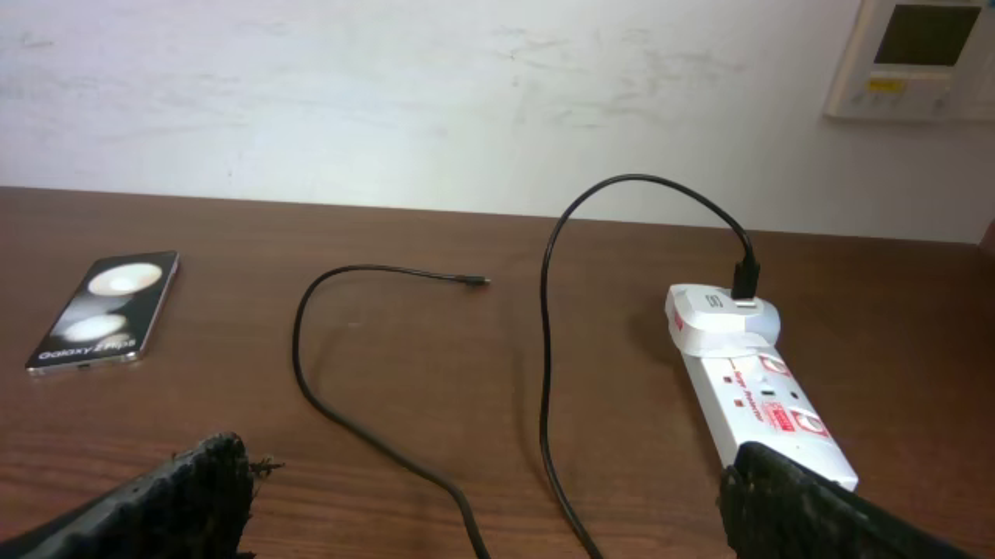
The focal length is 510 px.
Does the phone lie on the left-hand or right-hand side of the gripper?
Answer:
left
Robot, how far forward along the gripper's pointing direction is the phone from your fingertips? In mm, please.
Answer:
262
